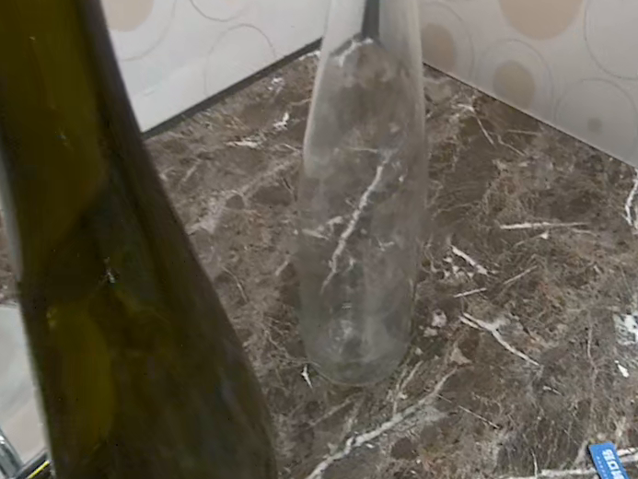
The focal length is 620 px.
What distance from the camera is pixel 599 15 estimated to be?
643 mm

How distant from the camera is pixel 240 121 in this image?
64.1 cm

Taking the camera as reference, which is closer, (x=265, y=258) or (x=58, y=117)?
(x=58, y=117)

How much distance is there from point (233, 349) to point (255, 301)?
0.892 ft

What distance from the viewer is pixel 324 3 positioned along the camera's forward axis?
78.2cm

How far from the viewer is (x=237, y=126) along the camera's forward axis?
635mm

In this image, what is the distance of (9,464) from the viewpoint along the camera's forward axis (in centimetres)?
37.3

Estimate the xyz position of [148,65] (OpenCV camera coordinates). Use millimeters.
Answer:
(-147, -145, 642)

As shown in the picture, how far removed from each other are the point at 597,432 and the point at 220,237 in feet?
1.068

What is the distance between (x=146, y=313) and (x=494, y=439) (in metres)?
0.290

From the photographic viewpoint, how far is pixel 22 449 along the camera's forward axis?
37.9 cm

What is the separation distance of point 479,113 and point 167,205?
549mm

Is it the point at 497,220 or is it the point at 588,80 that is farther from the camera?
the point at 588,80

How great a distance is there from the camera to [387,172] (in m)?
0.327

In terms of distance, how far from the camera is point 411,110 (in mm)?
313

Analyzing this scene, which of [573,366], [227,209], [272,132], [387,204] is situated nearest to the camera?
[387,204]

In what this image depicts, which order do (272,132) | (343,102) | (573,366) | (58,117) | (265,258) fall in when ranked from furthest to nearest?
(272,132), (265,258), (573,366), (343,102), (58,117)

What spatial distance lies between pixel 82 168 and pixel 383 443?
0.294 m

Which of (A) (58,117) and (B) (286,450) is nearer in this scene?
(A) (58,117)

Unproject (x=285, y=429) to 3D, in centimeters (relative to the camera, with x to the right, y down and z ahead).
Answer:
(-2.0, 11.6, 40.4)

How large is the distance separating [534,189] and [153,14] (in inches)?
14.78

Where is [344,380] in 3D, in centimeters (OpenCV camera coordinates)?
(1.9, 9.2, 42.9)

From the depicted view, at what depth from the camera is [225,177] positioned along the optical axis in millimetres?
583
